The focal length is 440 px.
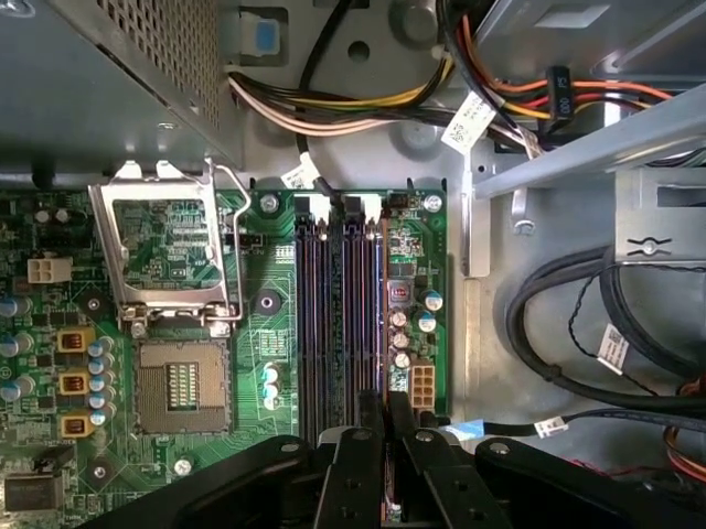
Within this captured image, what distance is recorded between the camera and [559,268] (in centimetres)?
20.5

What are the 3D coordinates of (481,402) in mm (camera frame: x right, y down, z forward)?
(63, 66, 215)

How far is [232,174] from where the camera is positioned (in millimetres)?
164

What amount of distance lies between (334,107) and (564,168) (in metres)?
0.101

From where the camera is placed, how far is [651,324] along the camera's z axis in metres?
0.214

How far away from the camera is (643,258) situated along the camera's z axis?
0.514ft

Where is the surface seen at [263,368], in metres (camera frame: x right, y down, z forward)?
(-0.040, 0.044, 0.193)

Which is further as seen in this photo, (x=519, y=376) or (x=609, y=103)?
(x=519, y=376)

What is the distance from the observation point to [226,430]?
19.3 centimetres

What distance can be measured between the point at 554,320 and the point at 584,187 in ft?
0.216

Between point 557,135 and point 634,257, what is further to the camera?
point 557,135

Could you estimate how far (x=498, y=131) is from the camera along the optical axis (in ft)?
0.613

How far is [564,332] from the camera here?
215 millimetres

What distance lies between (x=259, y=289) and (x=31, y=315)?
9.8 cm

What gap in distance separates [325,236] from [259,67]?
0.083 m

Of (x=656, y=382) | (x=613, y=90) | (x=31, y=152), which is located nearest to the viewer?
(x=31, y=152)

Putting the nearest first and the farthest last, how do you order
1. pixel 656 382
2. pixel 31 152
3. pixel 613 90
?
pixel 31 152, pixel 613 90, pixel 656 382

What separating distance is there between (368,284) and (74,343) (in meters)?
0.126

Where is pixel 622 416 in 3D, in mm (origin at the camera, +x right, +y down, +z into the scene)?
(120, 66, 193)

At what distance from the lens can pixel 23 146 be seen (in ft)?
0.468

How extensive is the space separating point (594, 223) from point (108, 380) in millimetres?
235

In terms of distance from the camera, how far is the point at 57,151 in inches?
5.97

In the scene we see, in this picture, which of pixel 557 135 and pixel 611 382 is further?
pixel 611 382
